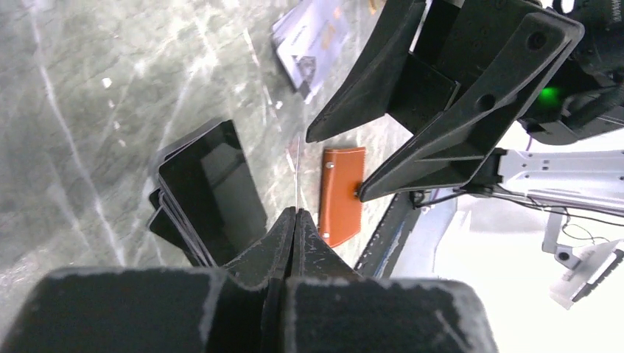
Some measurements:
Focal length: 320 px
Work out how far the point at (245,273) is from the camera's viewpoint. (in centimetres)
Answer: approx. 7.5 centimetres
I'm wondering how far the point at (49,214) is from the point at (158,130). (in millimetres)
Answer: approx. 64 millimetres
